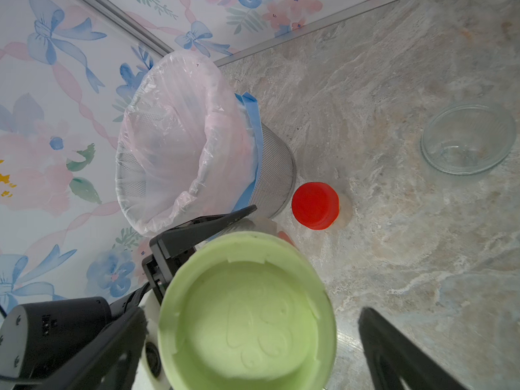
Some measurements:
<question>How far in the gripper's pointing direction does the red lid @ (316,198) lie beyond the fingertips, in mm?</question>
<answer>239</answer>
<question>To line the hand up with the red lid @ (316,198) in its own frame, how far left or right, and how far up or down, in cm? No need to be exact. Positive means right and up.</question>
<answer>(9, -7)</answer>
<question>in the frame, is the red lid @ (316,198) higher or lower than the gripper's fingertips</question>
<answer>higher</answer>
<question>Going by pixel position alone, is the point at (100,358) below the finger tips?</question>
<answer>yes</answer>
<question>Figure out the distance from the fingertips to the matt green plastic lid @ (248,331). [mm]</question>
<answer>8</answer>
